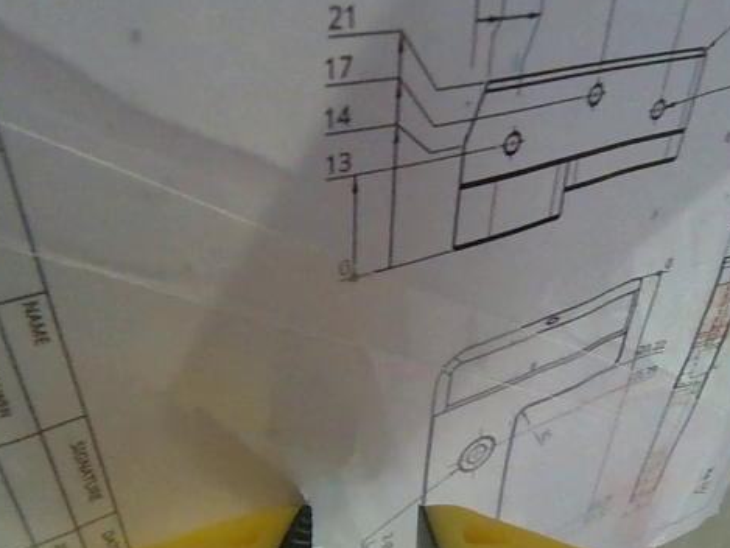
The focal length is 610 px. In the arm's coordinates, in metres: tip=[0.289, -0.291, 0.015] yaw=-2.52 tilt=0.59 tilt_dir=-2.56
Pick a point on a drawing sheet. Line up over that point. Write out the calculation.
Drawing sheet: pixel (369, 224)
Going straight down, the gripper lands at: (354, 490)
Gap right in the picture: about 0.000 m
Gap up in the picture: about 0.045 m
Picture right, in the arm's axes = (cos(yaw), sin(yaw)) = (cos(-2.52), sin(-2.52)) = (-0.813, -0.582)
Picture up, in the arm's axes = (-sin(yaw), cos(yaw)) = (0.582, -0.813)
Move = gap right * picture right + gap up * picture up = 0.000 * (-0.813, -0.582) + 0.045 * (0.582, -0.813) = (0.026, -0.037) m
Target = tip + move = (0.289, -0.291) + (0.026, -0.037) = (0.315, -0.328) m
Length of the move = sqrt(0.026^2 + (-0.037)^2) = 0.045 m
Lined up before moving (within 0.02 m)? 0.045 >= 0.02, so no
